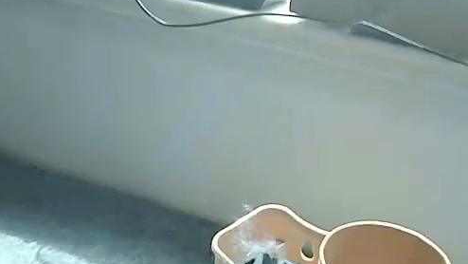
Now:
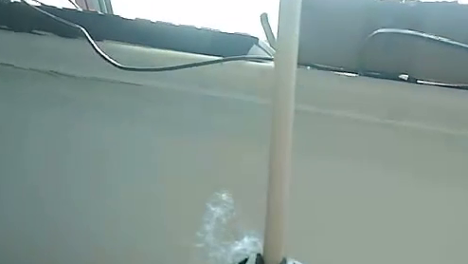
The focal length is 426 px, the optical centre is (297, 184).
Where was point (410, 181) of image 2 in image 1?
[389, 115]
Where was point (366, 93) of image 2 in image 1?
[357, 51]
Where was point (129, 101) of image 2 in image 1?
[165, 36]
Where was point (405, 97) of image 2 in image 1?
[386, 56]
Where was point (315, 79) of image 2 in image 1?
[319, 34]
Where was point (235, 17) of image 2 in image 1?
out of view
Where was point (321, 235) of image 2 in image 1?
[320, 151]
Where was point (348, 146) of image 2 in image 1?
[343, 86]
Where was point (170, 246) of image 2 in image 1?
[205, 152]
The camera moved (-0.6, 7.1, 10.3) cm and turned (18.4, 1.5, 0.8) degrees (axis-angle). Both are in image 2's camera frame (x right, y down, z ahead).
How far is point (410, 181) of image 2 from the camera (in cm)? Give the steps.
Same point in image 1: (389, 115)
Lens distortion: small
Without the rotation = (389, 115) rotated by (-18.4, -1.5, -0.8) degrees = (377, 252)
Parallax in y = 252 − 181 = 71 px
Pixels from centre = 252 − 184 = 68 px
Depth = (focal length × move down − pixels from centre × move ahead) ÷ parallax = (426 × 7.1 − 68 × 10.3) ÷ 71 = (3024.6 − 700.4) ÷ 71 = 2324.2 ÷ 71 = 32.7 cm
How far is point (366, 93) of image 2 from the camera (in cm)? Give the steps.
Same point in image 1: (357, 51)
Lens distortion: small
Without the rotation = (357, 51) rotated by (-18.4, -1.5, -0.8) degrees = (342, 191)
Parallax in y = 191 − 93 = 98 px
Pixels from centre = 191 − 184 = 7 px
Depth = (focal length × move down − pixels from centre × move ahead) ÷ parallax = (426 × 7.1 − 7 × 10.3) ÷ 98 = (3024.6 − 72.1) ÷ 98 = 2952.5 ÷ 98 = 30.1 cm
